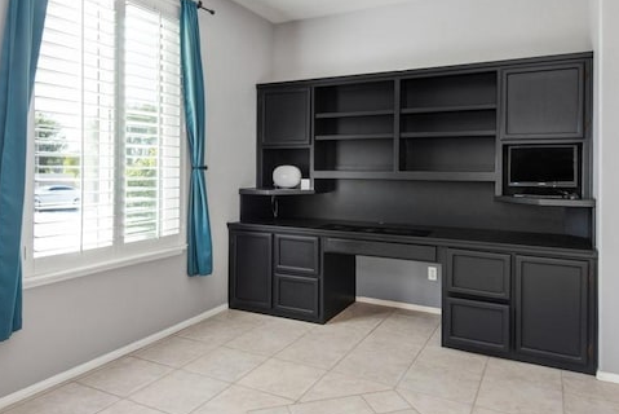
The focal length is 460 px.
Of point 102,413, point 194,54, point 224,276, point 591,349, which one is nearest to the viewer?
point 102,413

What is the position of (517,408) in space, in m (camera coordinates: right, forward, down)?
(1.12, 2.54, 1.08)

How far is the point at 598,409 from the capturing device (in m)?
2.53

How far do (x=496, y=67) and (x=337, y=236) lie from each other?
1.76m

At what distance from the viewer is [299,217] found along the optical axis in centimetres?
458

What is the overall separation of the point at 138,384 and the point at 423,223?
8.48 feet

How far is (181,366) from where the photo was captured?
9.83 feet

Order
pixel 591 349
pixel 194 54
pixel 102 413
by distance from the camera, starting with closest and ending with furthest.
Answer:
1. pixel 102 413
2. pixel 591 349
3. pixel 194 54

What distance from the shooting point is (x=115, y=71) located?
293 centimetres

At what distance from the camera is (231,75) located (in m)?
4.06

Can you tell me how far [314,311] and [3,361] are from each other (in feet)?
7.09

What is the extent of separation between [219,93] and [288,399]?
252 cm

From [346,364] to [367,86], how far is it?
245 centimetres

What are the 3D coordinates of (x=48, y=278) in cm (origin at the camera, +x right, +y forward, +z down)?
(-148, 260, 40)

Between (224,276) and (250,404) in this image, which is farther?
(224,276)

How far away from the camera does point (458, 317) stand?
3.32 meters

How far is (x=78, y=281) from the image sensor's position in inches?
111

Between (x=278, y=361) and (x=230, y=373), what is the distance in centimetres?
34

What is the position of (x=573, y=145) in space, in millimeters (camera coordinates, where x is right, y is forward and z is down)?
(1862, 3228, -438)

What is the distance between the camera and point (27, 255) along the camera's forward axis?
250 cm

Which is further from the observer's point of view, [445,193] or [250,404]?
[445,193]

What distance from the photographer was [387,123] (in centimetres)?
416
